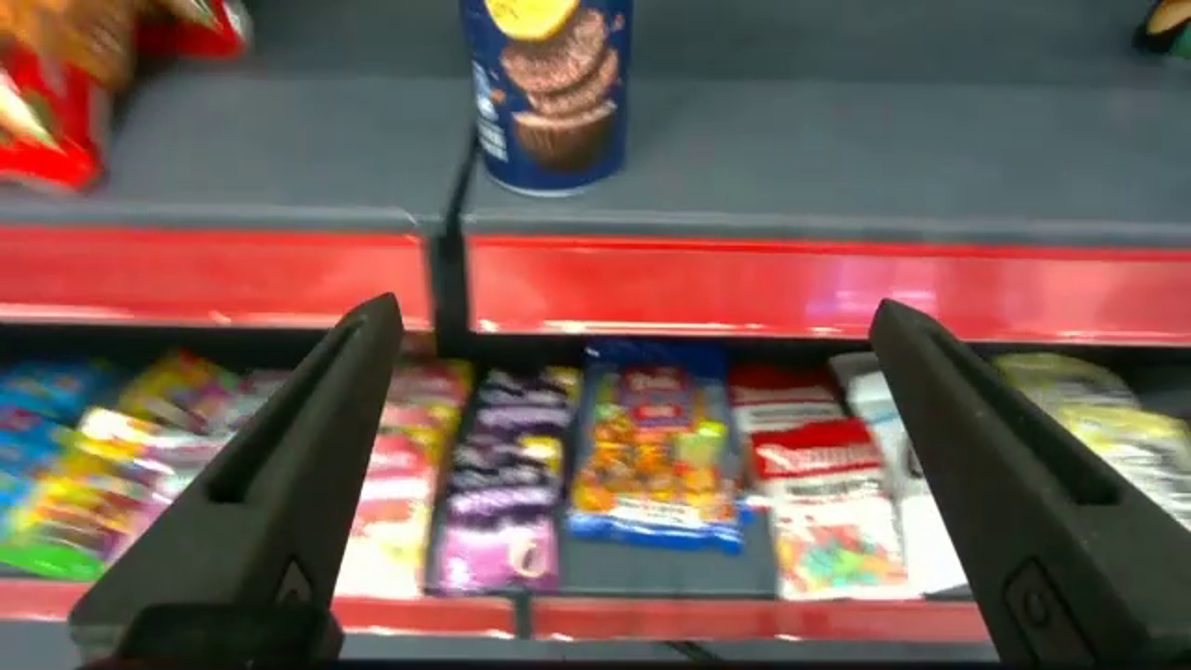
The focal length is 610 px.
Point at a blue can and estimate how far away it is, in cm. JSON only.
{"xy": [548, 45], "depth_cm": 21.6}
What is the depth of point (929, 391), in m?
0.104
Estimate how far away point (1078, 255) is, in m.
0.243
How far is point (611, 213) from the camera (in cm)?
24.9
